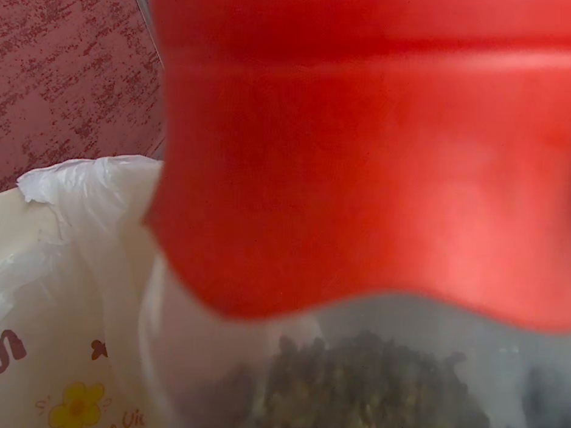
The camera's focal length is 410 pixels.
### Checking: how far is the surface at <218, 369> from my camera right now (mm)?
72 mm, roughly.

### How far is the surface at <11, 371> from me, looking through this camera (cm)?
31.4 cm, roughly.

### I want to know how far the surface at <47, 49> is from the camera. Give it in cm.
Roughly 63.5 cm.

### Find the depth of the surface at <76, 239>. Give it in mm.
295 mm or so.

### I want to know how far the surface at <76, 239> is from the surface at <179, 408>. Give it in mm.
Looks like 247 mm.

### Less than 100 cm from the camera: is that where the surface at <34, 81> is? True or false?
true

